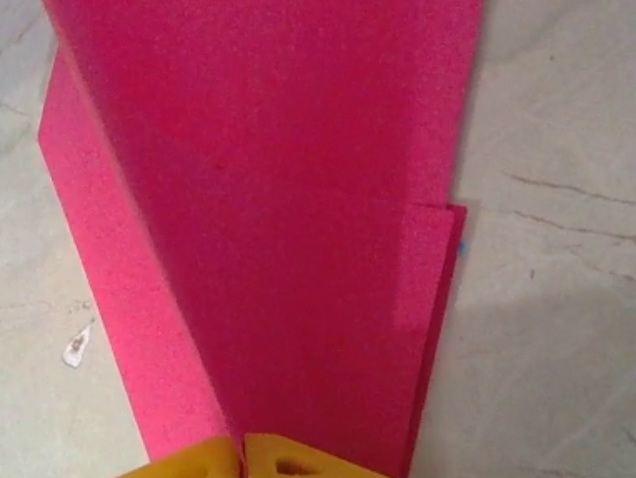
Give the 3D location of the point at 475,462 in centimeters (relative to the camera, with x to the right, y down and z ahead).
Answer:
(1.9, 2.8, 8.5)

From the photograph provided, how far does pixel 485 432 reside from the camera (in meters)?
0.085

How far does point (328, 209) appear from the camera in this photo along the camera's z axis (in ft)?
0.323

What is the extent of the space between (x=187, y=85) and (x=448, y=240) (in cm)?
5.4

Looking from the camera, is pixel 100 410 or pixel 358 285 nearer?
pixel 358 285

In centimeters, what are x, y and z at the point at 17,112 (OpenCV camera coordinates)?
(-7.2, -3.0, 14.9)

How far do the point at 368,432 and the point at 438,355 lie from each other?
0.014 m

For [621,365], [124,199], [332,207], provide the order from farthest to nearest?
[124,199]
[332,207]
[621,365]

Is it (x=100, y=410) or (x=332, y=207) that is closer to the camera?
(x=332, y=207)

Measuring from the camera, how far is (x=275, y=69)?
0.347 ft

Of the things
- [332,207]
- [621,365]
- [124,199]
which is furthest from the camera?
[124,199]

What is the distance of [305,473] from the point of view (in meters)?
0.081

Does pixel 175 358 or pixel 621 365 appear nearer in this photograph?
pixel 621 365

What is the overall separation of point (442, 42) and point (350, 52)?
0.045 ft

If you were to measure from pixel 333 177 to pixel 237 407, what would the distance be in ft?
0.123

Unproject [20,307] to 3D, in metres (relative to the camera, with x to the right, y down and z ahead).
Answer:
(-0.066, 0.015, 0.138)

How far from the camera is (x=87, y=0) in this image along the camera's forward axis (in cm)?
12.1

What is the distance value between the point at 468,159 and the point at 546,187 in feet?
0.035

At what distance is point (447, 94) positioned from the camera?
9.2cm

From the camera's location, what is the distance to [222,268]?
104mm

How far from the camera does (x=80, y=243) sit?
129 millimetres

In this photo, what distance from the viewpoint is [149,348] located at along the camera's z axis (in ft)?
0.372
